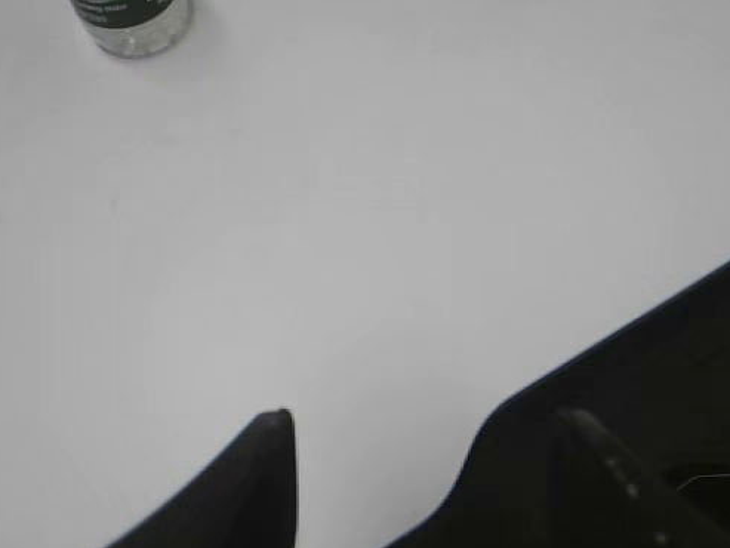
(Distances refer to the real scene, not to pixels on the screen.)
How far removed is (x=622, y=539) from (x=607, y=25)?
1.250 ft

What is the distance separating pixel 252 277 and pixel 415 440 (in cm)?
11.0

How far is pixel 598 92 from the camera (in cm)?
38.8

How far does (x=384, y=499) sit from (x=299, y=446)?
0.043 metres

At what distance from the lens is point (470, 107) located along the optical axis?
1.275ft

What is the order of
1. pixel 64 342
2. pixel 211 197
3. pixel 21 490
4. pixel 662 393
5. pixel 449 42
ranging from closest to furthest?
pixel 21 490
pixel 64 342
pixel 211 197
pixel 449 42
pixel 662 393

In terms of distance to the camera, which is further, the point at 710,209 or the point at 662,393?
the point at 662,393

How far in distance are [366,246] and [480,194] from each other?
2.53 inches

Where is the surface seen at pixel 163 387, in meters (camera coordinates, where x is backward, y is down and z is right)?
(-0.334, 0.051, -0.090)

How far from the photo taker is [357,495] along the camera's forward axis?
310 millimetres

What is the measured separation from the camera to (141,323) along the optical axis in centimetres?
34.8

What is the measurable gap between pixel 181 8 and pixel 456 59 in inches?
6.10

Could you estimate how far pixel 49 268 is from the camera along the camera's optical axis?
36.3 cm

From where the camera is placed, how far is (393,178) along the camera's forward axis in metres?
0.373

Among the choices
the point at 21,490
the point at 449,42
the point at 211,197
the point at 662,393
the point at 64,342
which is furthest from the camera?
the point at 662,393

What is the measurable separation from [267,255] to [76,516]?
0.456ft

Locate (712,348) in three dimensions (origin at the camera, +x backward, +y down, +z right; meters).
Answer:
(-1.006, 0.105, 0.489)

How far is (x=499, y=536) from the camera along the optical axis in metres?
0.924

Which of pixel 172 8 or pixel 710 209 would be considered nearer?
pixel 710 209

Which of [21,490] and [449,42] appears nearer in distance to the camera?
[21,490]

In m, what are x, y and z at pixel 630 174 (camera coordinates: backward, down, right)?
(-0.366, -0.051, 0.135)

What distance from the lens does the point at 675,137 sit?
1.225ft

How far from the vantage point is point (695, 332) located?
1018mm
